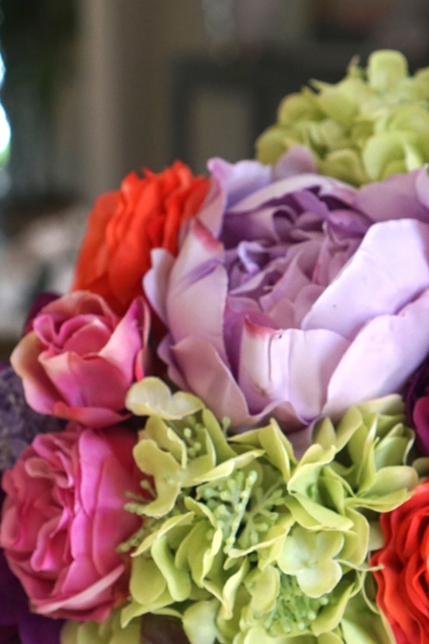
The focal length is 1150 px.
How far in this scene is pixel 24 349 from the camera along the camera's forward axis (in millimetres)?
429

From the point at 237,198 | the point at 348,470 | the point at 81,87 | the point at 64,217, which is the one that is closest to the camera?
the point at 348,470

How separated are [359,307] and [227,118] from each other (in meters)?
3.46

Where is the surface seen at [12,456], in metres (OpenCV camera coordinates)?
(-0.08, 0.05, 0.44)

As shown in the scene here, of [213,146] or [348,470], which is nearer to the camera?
[348,470]

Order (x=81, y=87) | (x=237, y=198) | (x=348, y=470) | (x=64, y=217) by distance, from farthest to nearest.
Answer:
(x=81, y=87)
(x=64, y=217)
(x=237, y=198)
(x=348, y=470)

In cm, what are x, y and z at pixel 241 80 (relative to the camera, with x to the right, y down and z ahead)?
(8, -76, 372)

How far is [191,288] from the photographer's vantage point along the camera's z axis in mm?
400

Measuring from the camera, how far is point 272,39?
3.59 m

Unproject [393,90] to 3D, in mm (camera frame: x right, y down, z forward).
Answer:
(76, -97, 499)

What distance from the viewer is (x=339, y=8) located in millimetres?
3432

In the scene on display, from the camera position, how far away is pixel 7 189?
16.6 feet

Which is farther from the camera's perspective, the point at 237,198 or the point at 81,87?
the point at 81,87

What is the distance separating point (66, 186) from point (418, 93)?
4.56 metres

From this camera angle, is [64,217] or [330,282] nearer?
[330,282]

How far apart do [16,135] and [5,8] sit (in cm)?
70

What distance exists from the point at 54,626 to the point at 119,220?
16cm

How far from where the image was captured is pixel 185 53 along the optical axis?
403cm

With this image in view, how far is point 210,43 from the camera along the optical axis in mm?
3908

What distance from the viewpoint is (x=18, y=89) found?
15.3 ft

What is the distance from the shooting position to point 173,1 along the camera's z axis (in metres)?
4.10

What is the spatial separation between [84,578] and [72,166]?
4.72 meters

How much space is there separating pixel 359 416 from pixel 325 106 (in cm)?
17
